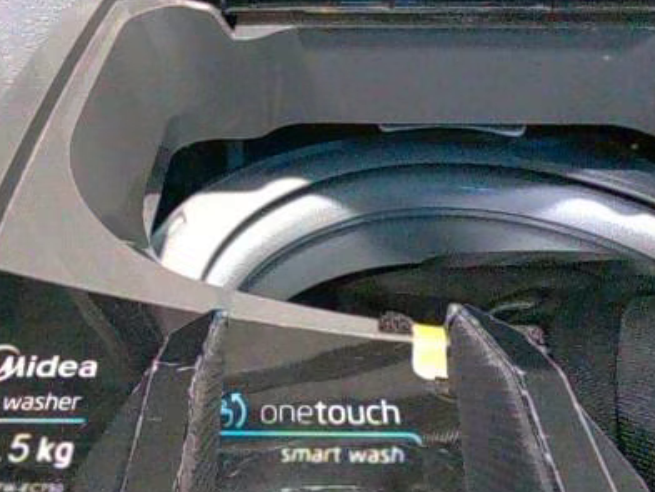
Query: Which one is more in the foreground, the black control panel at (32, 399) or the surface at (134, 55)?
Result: black control panel at (32, 399)
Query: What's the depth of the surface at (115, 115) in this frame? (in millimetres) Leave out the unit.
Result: 305
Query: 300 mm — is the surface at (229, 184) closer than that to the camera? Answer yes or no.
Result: no
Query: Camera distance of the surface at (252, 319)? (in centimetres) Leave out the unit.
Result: 17.1
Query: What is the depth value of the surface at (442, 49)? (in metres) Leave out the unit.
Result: 0.415
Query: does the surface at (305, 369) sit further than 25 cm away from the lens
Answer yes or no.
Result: no
